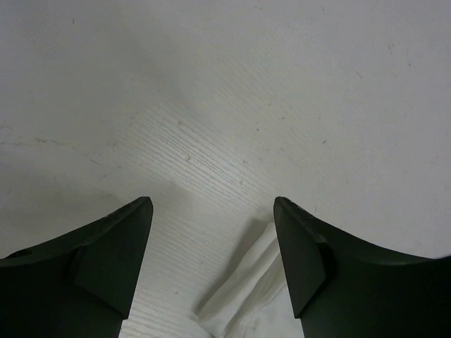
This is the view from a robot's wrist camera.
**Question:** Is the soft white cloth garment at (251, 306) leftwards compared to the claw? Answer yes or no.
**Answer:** no

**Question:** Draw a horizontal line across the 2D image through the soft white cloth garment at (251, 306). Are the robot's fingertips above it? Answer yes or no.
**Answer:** yes

